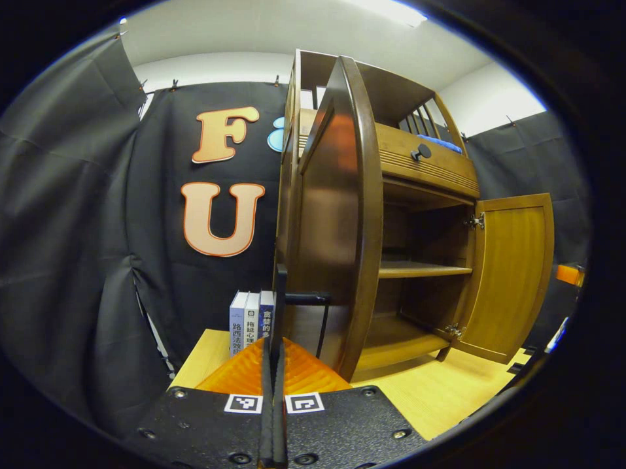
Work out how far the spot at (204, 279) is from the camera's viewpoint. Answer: Around 70.3 cm
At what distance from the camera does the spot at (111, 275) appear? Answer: Around 45.3 cm
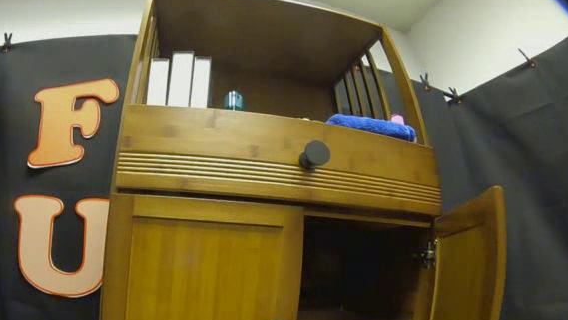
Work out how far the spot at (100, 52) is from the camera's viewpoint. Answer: Around 90.0 cm
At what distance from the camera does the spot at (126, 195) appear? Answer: Around 37.9 cm
